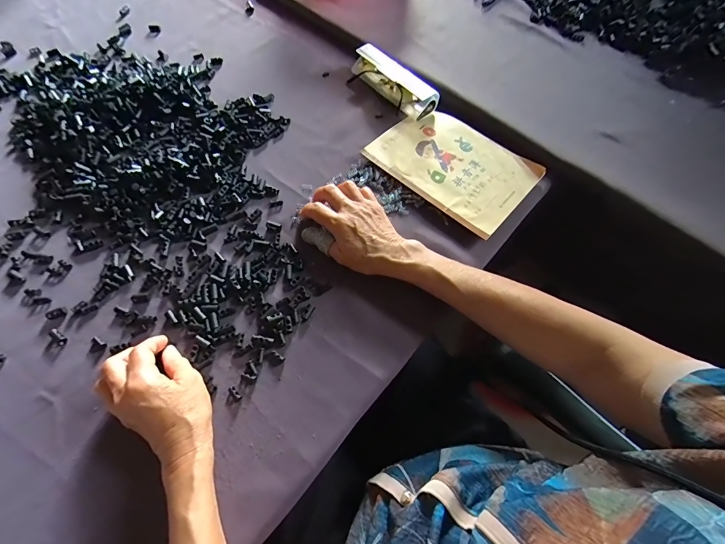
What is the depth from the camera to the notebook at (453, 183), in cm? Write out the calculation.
Opposite edges: (397, 123), (517, 205)
Actual span across the view ≈ 19.8 cm
Span in pixels = √((517 − 397)² + (205 − 123)²) = 145 px
Focal length ≈ 350 px
Distance = focal length × actual span ÷ span in pixels = 350 × 19.8 ÷ 145 = 47.8 cm
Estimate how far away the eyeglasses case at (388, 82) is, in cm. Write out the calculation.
Opposite edges: (355, 61), (436, 108)
Actual span across the view ≈ 14.1 cm
Span in pixels = √((436 − 355)² + (108 − 61)²) = 94 px
Distance = focal length × actual span ÷ span in pixels = 350 × 14.1 ÷ 94 = 52.5 cm
